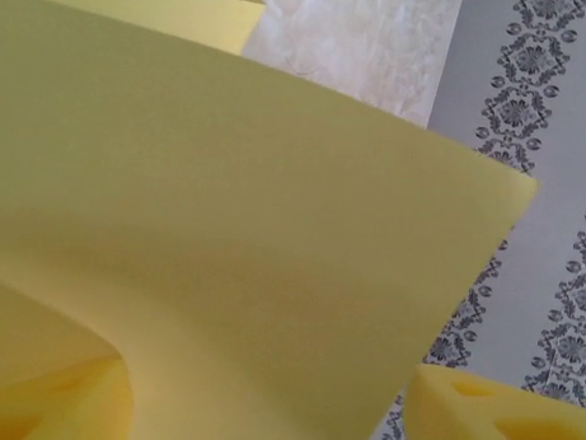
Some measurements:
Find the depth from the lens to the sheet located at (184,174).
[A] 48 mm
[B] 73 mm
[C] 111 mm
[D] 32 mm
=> [B] 73 mm
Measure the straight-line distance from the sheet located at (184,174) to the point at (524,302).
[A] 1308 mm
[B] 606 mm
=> [B] 606 mm
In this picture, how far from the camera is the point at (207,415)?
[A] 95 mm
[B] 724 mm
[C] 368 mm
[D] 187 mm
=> [A] 95 mm
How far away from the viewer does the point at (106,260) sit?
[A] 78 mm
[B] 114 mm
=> [A] 78 mm
